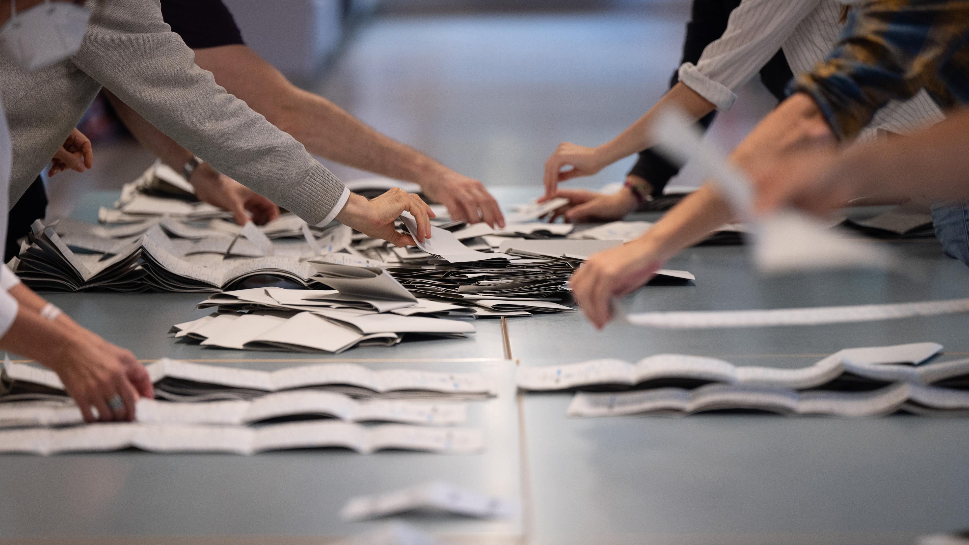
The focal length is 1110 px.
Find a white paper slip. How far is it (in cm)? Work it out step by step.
Pixel: (746, 373)
Edges: (517, 377), (967, 365)
Apparent size = sqrt((967 - 517)^2 + (377 - 365)^2) = 450 px
Actual size: about 56.0 cm
Depth = focal length * actual size / apparent size = 1110 * 56.0 / 450 = 138.1 cm
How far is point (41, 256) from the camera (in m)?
1.757
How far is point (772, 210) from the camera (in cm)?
118.6
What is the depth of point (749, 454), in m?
1.274
